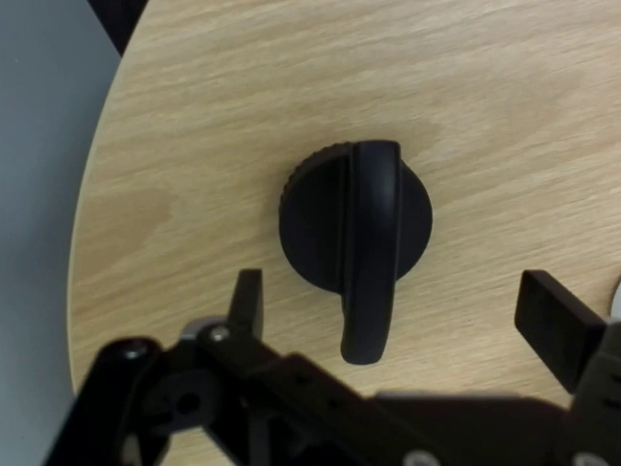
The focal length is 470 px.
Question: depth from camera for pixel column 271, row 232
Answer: 9.0 inches.

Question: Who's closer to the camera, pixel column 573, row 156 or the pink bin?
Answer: Not in the image.

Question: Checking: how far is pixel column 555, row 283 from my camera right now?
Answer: 5.7 inches.

